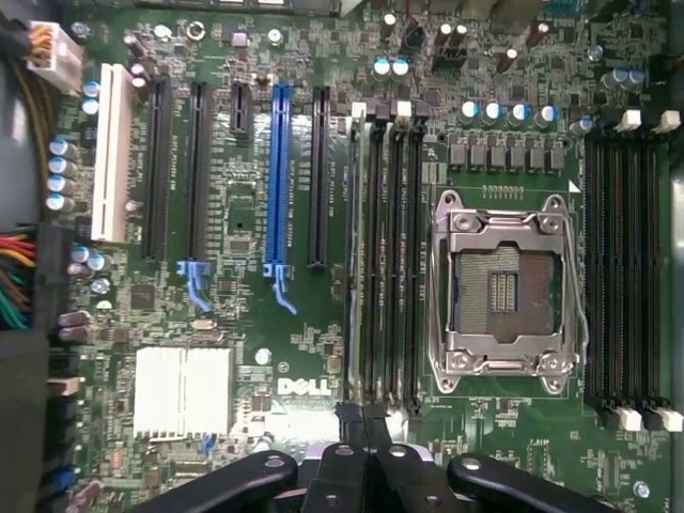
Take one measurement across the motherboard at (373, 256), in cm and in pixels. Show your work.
Real size ≈ 30.4 cm
Opposite edges: (72, 256), (668, 256)
Size in pixels = 668 - 72 = 596 px
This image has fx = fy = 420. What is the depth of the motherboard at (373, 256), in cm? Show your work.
Depth = focal length * real size / size in pixels = 420 * 30.4 / 596 = 21.4 cm
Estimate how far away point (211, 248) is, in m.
0.214
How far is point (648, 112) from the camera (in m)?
0.209
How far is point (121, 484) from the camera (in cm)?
20.7
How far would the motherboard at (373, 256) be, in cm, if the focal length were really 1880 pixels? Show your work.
Depth = focal length * real size / size in pixels = 1880 * 30.4 / 596 = 95.9 cm
